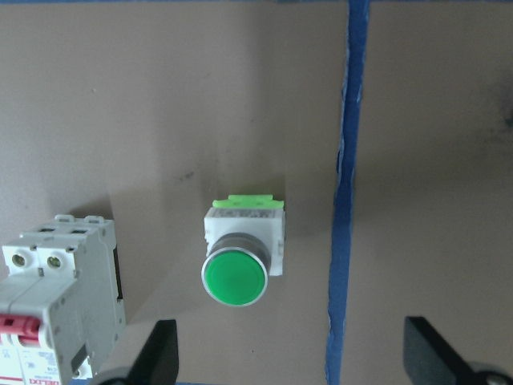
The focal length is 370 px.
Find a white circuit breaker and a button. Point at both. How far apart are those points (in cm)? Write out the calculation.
White circuit breaker: pixel (56, 300), depth ~ 16.4 cm
Button: pixel (237, 256), depth ~ 14.7 cm
Gap across the image ~ 8.5 cm
Depth gap = 16.4 - 14.7 = 1.7 cm
Straight-line distance = sqrt(gap across the image**2 + depth gap**2) = sqrt(8.5**2 + 1.7**2) = 8.7 cm
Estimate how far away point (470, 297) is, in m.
0.212
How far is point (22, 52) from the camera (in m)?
0.190
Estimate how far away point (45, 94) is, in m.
0.196
